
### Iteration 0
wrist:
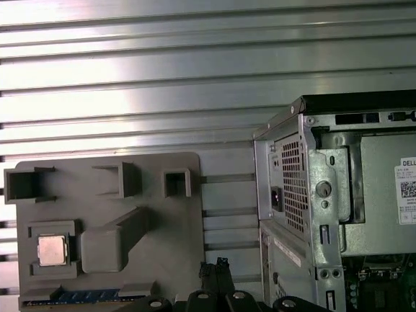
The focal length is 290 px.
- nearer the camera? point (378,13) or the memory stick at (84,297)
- Looks like the memory stick at (84,297).

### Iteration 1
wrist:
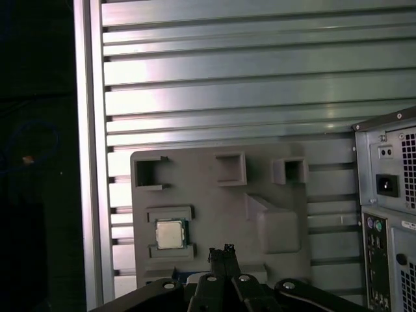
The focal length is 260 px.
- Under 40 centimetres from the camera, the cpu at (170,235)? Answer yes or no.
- yes
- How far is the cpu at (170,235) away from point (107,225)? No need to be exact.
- I'd say 9 centimetres.
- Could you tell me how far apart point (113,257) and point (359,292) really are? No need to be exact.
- My estimate is 32 centimetres.
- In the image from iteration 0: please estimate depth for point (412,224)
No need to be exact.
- The camera is 18 centimetres from point (412,224).
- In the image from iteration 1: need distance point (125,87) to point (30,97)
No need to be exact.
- The distance is about 113 centimetres.

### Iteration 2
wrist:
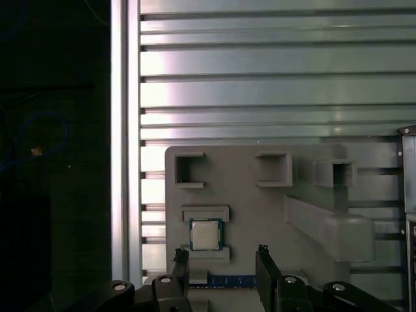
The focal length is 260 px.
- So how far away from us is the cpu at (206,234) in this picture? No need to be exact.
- Looks like 29 centimetres.
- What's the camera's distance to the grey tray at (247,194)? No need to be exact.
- That's 31 centimetres.
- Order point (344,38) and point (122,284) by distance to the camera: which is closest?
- Should be point (122,284).
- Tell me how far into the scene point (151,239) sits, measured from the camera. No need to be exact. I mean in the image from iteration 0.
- Around 33 centimetres.
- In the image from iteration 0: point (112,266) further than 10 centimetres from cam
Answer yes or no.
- yes
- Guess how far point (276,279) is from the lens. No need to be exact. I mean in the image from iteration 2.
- Roughly 11 centimetres from the viewpoint.
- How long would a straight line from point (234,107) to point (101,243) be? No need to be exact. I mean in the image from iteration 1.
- The distance is about 25 centimetres.
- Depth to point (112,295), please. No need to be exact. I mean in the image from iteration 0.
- It's about 31 centimetres away.
